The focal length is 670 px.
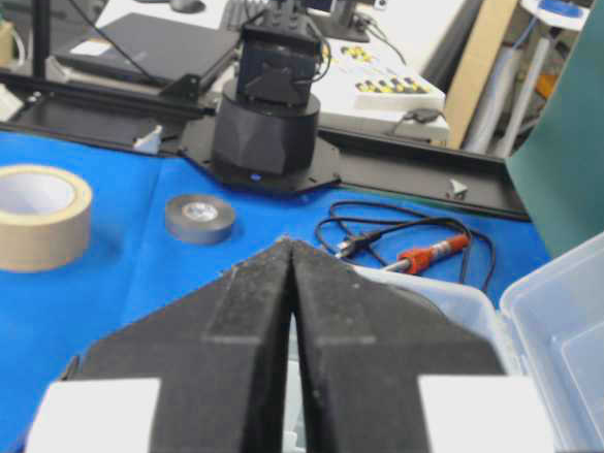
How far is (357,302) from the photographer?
108 millimetres

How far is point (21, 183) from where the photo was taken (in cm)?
60.9

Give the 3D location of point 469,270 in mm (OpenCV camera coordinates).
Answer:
(166, 44, 670)

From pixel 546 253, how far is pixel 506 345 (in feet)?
0.91

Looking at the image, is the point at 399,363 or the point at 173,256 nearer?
the point at 399,363

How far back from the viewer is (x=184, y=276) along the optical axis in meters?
0.59

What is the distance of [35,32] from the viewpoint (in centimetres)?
93.1

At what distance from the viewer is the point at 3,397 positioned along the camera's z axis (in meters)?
0.46

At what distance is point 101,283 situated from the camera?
1.873ft

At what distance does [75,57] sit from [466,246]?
0.68 meters

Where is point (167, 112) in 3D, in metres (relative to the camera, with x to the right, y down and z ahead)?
(-0.181, -0.153, 0.903)

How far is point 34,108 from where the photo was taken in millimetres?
867

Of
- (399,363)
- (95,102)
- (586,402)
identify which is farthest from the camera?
(95,102)

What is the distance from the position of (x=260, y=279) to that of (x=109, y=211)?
1.921ft

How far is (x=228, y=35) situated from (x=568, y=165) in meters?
0.75

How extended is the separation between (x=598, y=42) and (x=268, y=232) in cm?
37.0

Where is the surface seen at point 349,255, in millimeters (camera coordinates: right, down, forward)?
(47, 28, 660)

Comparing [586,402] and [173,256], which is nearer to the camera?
[586,402]

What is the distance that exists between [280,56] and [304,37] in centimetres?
3.3

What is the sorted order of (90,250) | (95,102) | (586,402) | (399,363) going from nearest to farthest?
1. (399,363)
2. (586,402)
3. (90,250)
4. (95,102)

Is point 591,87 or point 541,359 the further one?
point 591,87

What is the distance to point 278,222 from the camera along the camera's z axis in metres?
0.70

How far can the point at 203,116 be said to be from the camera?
2.973 ft
